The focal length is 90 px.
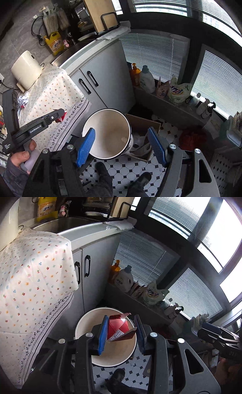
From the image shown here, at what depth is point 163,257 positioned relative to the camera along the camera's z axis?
0.614 m

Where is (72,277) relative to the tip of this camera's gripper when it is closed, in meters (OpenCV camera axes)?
(-0.153, -0.086, 0.134)

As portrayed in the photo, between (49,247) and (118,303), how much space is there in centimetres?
90.7

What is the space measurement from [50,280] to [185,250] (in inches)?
29.66

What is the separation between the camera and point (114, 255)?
61.0 cm

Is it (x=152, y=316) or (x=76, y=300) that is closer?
(x=76, y=300)

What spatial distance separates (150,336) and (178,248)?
67.4cm

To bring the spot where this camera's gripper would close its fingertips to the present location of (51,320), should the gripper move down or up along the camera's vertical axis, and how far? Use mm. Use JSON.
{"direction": "down", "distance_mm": 70}

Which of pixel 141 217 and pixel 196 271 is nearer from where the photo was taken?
pixel 141 217

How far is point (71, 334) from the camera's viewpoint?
665 millimetres

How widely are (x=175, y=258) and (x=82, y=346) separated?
2.385 ft

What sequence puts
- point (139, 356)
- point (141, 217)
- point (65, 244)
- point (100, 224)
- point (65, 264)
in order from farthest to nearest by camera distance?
point (139, 356), point (141, 217), point (100, 224), point (65, 264), point (65, 244)

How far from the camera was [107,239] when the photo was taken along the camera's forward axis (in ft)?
1.255

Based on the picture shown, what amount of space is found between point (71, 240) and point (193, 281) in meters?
0.844

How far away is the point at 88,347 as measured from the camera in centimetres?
6.2

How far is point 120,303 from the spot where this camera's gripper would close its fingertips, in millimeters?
880

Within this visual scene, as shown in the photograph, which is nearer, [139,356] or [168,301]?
[168,301]

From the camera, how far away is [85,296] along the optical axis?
581 mm

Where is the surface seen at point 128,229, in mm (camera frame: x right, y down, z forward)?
(48, -397, 474)

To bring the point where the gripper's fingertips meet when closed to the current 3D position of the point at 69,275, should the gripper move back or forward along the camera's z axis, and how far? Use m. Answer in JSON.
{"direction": "forward", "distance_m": 0.120}

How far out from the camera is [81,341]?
0.066m

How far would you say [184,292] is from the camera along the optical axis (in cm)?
70.3

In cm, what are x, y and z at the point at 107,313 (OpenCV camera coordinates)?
(-5.9, 8.3, 39.3)

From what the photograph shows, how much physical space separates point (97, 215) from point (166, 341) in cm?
56.5

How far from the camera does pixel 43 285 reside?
6.96 inches

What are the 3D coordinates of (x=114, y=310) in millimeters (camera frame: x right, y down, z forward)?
(-28, 65, 379)

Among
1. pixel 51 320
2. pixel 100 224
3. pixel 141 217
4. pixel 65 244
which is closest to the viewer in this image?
pixel 65 244
